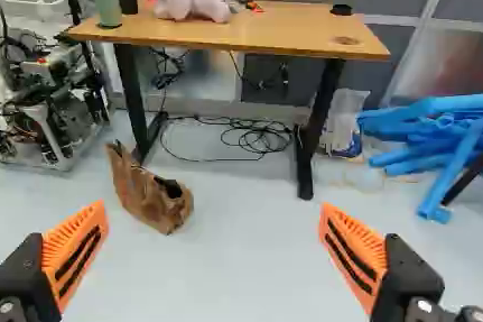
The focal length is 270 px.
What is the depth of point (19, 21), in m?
1.190
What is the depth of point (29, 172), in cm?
138.5
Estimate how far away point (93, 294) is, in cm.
94.0
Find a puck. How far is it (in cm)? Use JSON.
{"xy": [340, 9], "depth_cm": 110.4}
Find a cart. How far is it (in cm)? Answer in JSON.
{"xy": [29, 127], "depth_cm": 127.2}
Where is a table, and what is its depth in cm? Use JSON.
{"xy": [293, 37], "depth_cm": 89.5}
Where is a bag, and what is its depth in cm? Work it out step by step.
Position in the image: (149, 194)
Edges: (110, 168), (187, 219)
Apparent span = sqrt((187 - 110)^2 + (219 - 168)^2) = 92 px
Actual span ≈ 37.6 cm
Distance from the camera = focal length * actual span / apparent span = 270 * 37.6 / 92 = 110.3 cm
